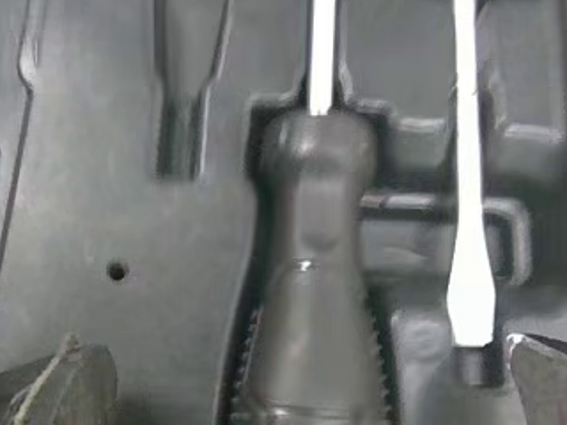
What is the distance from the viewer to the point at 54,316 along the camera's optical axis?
4.46 inches

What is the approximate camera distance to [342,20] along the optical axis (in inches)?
5.37

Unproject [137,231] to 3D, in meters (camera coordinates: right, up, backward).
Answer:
(-0.025, -0.003, -0.119)

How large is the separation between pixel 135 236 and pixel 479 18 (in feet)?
0.254

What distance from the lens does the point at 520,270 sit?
0.131m

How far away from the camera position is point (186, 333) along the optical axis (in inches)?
4.48

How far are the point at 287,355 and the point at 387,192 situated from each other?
0.041 m

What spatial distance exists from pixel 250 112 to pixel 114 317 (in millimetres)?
44

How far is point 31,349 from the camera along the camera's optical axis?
0.364 ft

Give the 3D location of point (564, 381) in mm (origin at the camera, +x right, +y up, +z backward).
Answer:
(35, -21, -85)

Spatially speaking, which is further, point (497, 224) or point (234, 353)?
point (497, 224)

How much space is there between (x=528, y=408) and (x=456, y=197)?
0.146 ft

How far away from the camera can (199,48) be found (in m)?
0.137

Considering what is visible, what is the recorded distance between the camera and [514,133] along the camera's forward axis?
130 mm

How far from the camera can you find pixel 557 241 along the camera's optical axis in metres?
0.126

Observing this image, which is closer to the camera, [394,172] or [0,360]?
[0,360]

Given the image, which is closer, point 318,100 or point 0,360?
point 0,360

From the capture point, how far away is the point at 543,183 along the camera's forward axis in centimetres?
13.2

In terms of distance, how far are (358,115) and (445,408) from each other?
0.178 feet

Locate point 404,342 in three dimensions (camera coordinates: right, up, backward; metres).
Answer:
(0.020, -0.022, -0.116)
